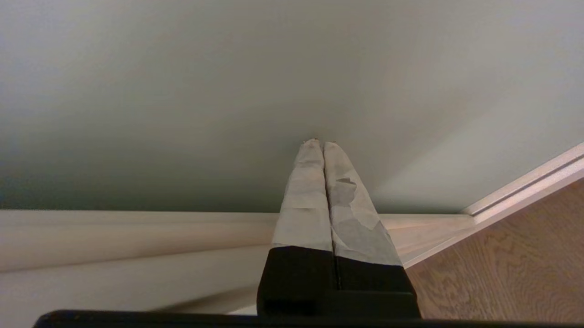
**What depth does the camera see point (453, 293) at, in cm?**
72.6

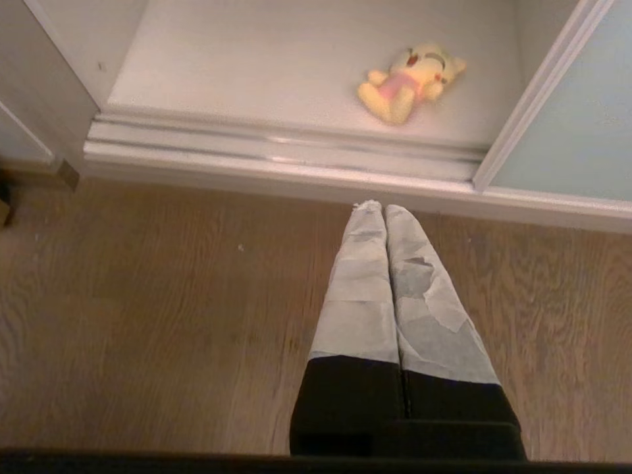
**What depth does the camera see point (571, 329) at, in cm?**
69.3

